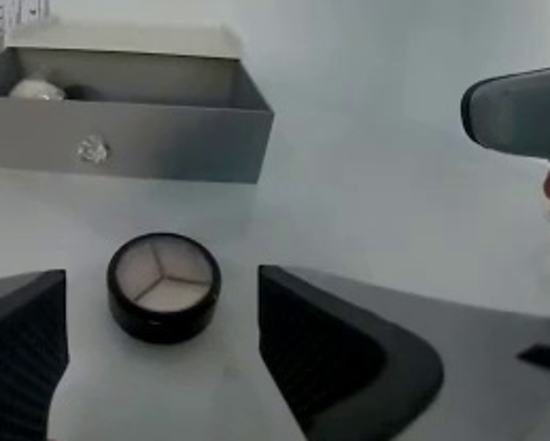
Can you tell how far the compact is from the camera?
Maybe 13 cm.
